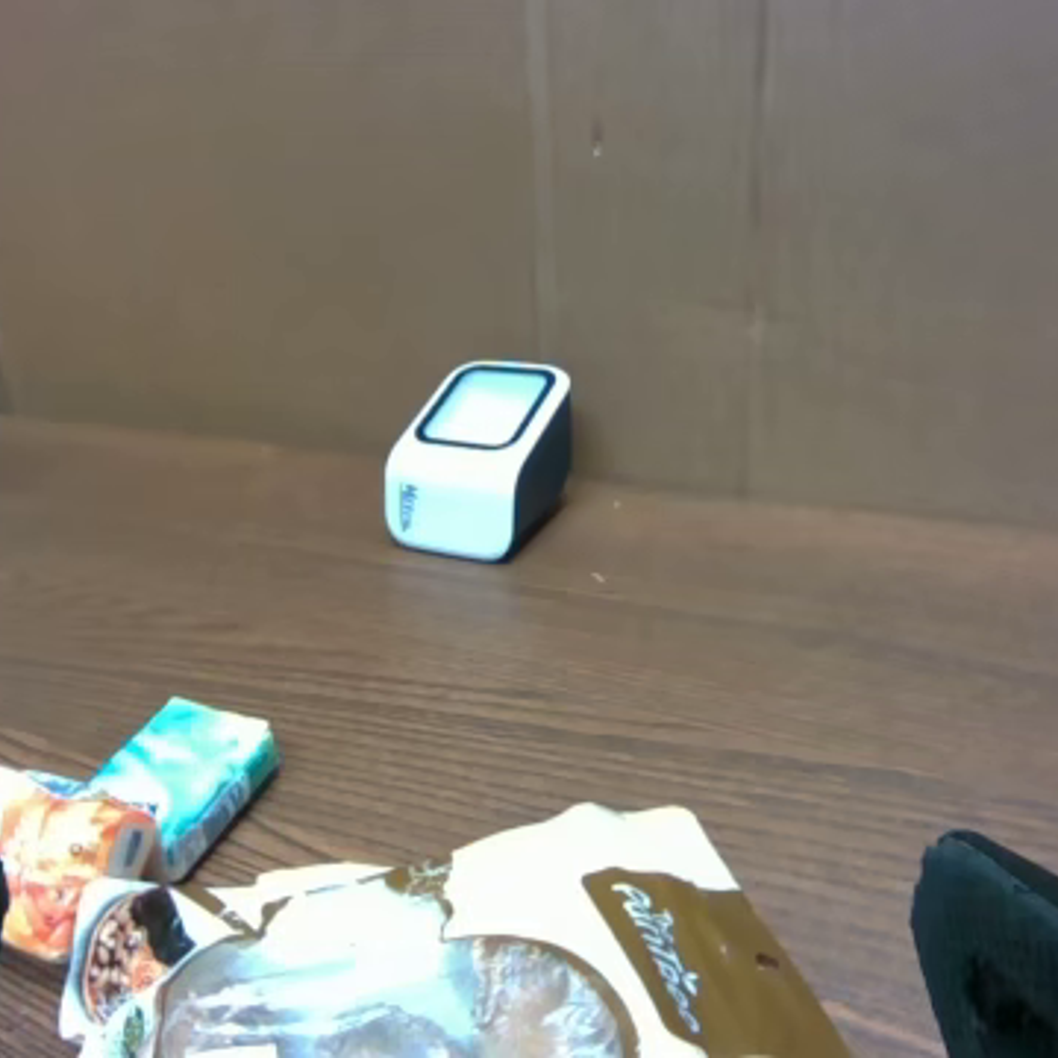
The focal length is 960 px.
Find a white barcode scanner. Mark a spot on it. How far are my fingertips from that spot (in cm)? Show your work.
Where the fingertips would meet: pixel (462, 875), depth ≈ 9.5 cm
White barcode scanner: pixel (477, 474), depth ≈ 55.9 cm
Forward = object depth - fingertip depth = 55.9 - 9.5 = 46.4 cm
Right of the fingertips ≈ 0.8 cm
Down from the fingertips ≈ -6.4 cm
Distance = √(forward² + right² + down²) = √(46.4² + 0.8² + (-6.4)²) = 46.8 cm
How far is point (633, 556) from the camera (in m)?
0.566
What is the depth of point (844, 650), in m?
0.458
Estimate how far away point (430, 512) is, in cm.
58.1
